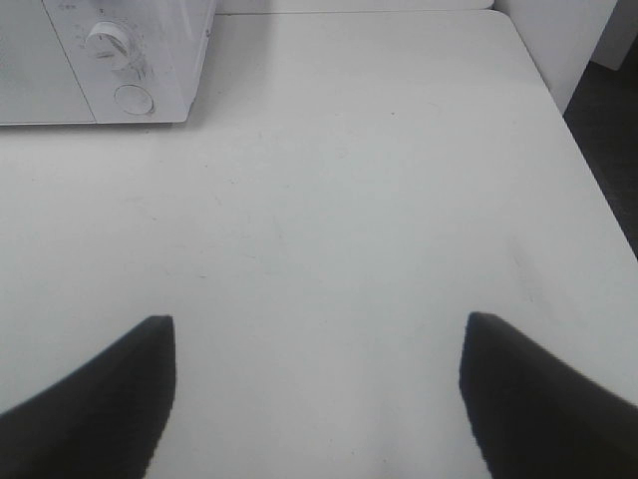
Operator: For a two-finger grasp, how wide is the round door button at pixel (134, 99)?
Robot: Approx. 36 mm.
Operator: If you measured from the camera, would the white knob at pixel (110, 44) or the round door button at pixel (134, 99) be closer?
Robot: The white knob.
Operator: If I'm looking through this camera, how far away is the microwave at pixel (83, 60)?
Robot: Approx. 460 mm.
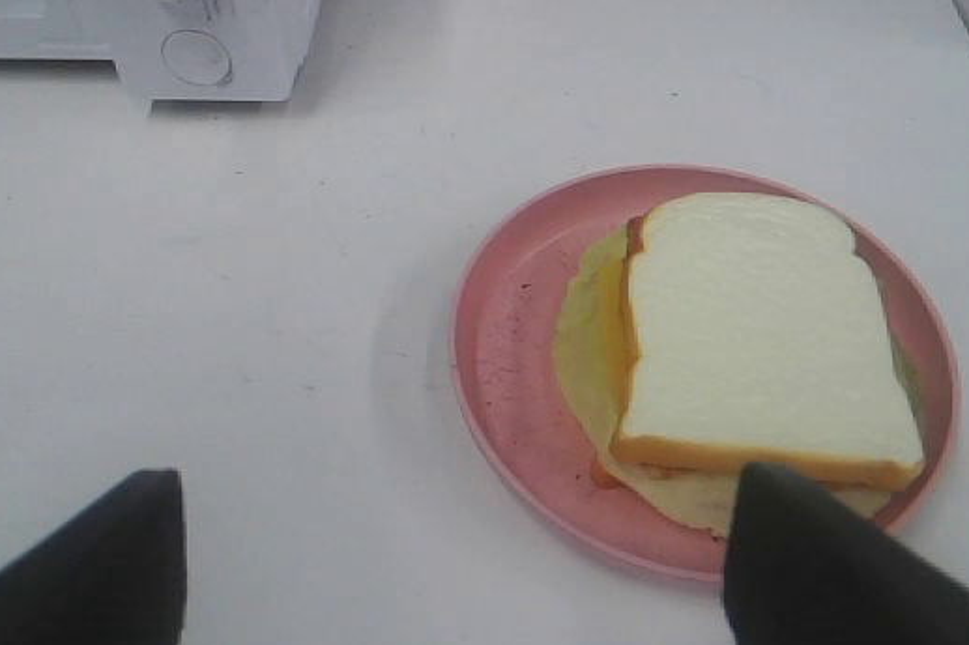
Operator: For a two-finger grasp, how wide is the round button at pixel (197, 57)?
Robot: Approx. 35 mm.
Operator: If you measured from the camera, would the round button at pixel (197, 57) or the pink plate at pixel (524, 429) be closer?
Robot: The pink plate.
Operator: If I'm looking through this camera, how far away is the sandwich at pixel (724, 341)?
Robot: Approx. 368 mm.
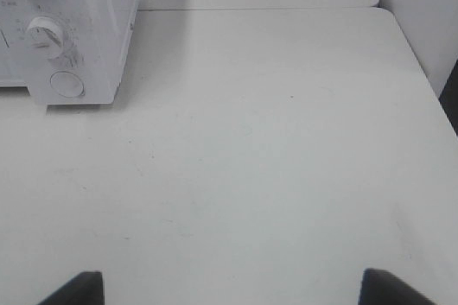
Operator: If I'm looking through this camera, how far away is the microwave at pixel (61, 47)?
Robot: Approx. 439 mm.
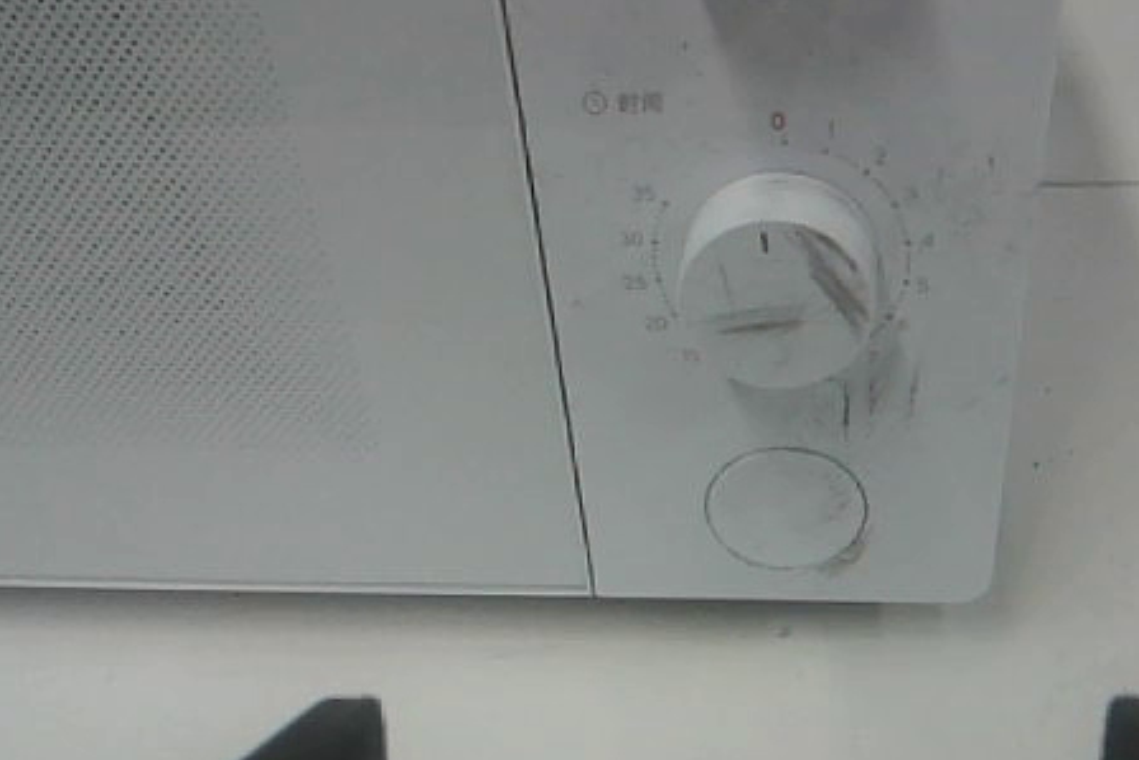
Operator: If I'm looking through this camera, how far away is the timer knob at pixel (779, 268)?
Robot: Approx. 225 mm.
